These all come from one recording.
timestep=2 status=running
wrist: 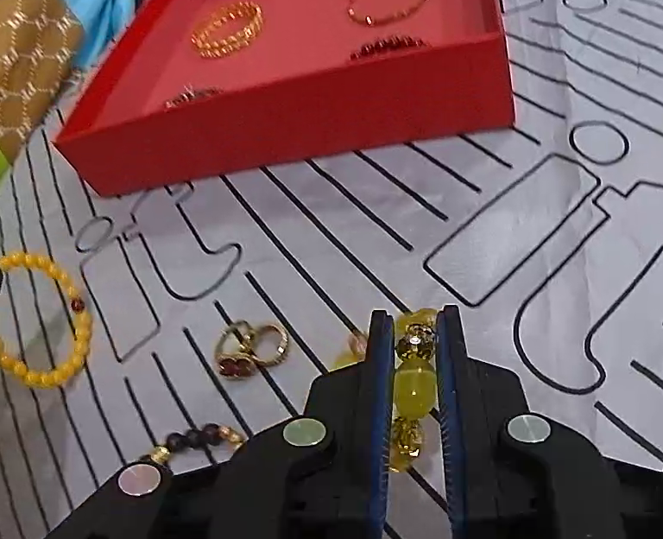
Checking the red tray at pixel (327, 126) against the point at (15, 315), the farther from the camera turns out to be the point at (15, 315).
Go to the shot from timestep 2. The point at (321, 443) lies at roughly 0.082 meters from the camera.
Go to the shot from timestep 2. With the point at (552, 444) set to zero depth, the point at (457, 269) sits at 0.122 meters.
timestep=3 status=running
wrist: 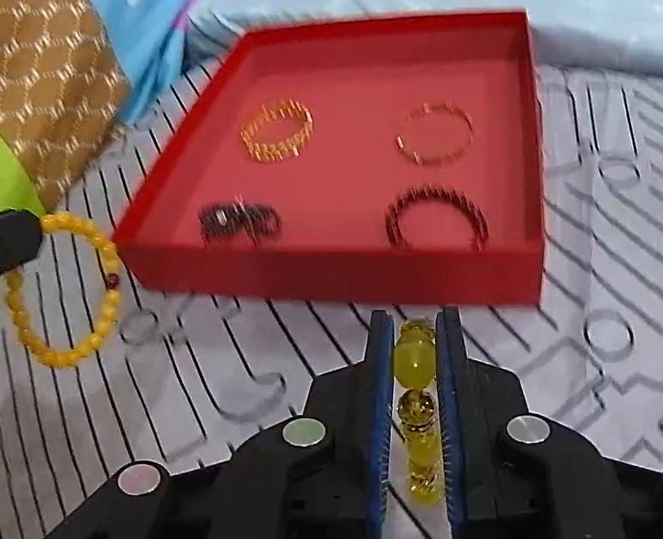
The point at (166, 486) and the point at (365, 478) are 0.030 meters apart.
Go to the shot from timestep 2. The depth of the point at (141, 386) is 0.220 meters.
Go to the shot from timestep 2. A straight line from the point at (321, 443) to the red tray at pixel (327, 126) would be 0.178 meters long.
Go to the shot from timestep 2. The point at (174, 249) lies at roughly 0.255 meters from the camera.
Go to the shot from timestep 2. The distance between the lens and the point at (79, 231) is 0.293 meters.
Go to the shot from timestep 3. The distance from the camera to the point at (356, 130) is 0.382 meters.
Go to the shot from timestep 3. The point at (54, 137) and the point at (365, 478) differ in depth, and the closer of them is the point at (365, 478).
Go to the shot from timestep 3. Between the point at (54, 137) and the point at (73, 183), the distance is 0.047 meters.
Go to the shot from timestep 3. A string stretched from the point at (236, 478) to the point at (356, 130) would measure 0.335 meters.
